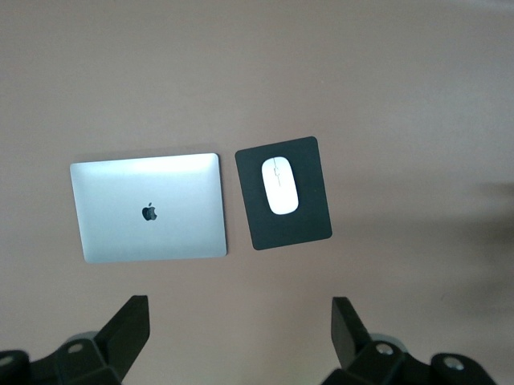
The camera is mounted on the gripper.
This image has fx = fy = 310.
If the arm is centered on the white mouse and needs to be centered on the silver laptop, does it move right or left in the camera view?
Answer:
Left.
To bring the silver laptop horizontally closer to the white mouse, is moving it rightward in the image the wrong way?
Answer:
No.
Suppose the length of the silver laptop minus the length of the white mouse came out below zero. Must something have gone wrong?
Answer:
Yes.
